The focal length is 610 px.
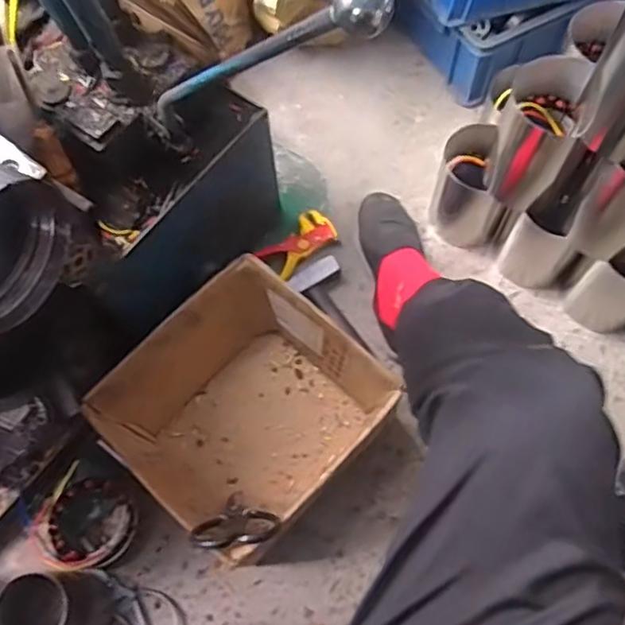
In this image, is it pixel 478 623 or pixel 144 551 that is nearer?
pixel 478 623

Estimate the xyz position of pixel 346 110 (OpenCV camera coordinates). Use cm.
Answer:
(6.3, -38.0, 114.5)

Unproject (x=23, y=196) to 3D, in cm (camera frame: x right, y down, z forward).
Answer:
(-22.2, -8.9, 46.9)

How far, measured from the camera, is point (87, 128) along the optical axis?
0.673 metres

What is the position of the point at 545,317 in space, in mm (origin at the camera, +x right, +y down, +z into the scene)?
(369, 8, 965)

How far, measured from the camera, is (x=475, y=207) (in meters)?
0.976

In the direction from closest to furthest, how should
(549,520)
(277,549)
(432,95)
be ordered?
(549,520)
(277,549)
(432,95)

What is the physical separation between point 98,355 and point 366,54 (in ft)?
2.545

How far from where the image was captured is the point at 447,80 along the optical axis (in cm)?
115.3

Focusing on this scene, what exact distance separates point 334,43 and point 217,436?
78.9cm

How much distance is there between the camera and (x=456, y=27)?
3.448 feet

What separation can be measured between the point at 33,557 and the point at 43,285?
48.2 cm

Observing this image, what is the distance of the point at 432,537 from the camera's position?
445 millimetres

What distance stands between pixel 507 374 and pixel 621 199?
408mm

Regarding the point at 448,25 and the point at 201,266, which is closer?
the point at 201,266

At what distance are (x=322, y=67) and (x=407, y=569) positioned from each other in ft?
3.274

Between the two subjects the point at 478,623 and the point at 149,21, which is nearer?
the point at 478,623

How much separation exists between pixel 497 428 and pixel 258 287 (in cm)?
48.7

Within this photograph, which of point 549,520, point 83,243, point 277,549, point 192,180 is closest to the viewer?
point 549,520

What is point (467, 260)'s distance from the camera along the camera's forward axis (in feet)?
3.281

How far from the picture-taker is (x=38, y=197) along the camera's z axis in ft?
1.570

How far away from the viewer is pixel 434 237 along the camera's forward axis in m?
1.020

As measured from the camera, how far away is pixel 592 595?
39.7cm
